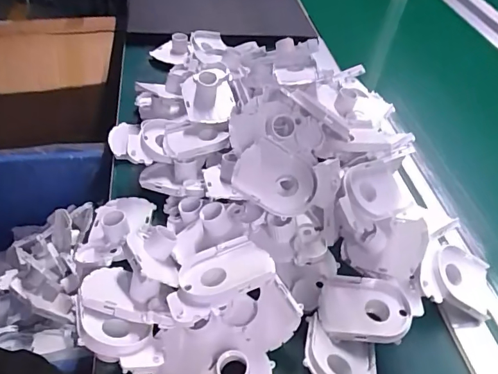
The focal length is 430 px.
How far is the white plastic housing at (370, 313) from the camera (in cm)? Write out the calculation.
Endpoints: (317, 310), (411, 310)
True size: about 9.3 cm
Size in pixels = 411 - 317 = 94 px
Depth = focal length * true size / size in pixels = 430 * 9.3 / 94 = 42.5 cm
